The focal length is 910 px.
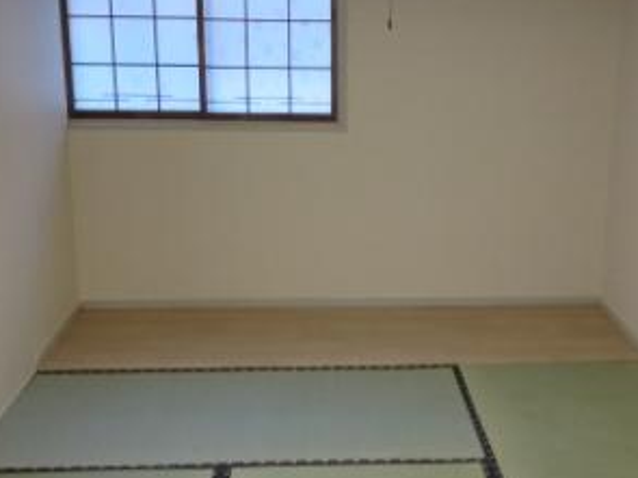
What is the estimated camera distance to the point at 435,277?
225 inches

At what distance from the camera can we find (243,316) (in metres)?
5.60

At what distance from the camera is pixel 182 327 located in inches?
213

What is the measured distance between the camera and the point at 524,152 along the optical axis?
550cm

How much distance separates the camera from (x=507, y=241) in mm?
5635

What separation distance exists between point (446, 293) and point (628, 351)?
1259 millimetres

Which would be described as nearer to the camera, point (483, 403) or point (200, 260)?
point (483, 403)

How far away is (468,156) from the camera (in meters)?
5.51

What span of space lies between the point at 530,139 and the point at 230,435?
267cm

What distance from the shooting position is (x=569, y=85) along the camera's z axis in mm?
5394

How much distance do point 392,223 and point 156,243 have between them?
1.43 m

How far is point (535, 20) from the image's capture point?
17.4 ft

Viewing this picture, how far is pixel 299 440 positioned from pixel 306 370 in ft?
2.68

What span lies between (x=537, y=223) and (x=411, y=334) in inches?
43.3

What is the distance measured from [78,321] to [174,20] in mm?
1840

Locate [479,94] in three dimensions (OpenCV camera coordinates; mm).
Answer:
(960, -867, 5415)

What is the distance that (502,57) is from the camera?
17.6 ft

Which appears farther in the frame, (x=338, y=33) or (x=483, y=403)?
(x=338, y=33)

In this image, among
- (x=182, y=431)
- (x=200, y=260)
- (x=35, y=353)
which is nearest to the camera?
(x=182, y=431)

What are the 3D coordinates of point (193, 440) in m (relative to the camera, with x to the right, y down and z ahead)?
(-0.52, 0.85, 3.94)

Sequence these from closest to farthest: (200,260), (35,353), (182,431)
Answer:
(182,431) → (35,353) → (200,260)

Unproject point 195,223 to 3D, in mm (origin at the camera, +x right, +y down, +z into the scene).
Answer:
(-730, -90, 5643)

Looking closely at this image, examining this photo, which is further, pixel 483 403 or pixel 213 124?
pixel 213 124
